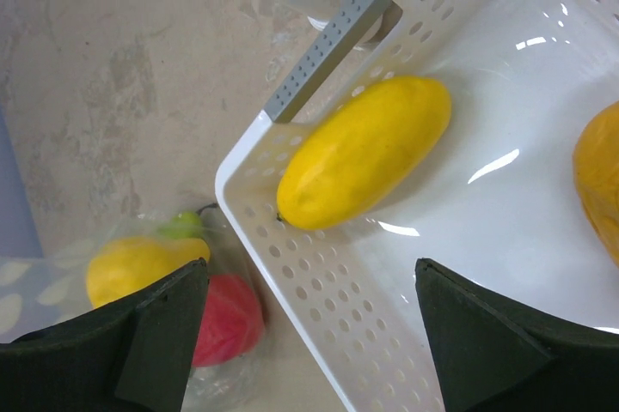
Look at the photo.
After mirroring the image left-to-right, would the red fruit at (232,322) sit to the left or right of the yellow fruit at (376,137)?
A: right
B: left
A
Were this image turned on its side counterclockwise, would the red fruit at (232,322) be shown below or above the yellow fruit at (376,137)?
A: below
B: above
A
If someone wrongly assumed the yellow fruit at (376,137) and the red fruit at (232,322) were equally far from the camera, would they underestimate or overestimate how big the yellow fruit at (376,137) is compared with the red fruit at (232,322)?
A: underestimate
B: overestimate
B
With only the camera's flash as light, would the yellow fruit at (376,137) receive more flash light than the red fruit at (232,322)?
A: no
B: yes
B
